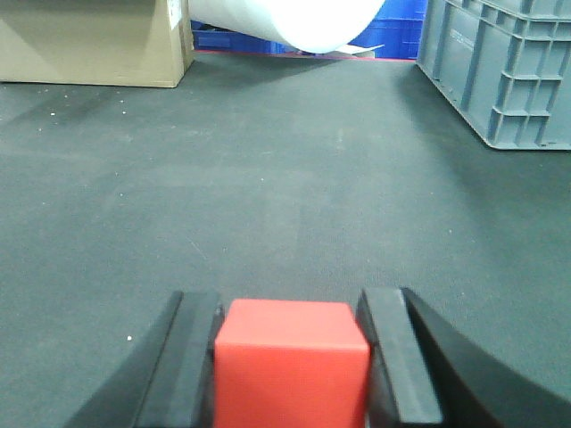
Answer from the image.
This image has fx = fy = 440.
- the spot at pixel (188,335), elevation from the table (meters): 0.283
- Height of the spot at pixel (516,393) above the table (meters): 0.292
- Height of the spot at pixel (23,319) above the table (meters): 0.000
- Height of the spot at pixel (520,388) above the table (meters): 0.292
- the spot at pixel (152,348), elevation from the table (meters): 0.283
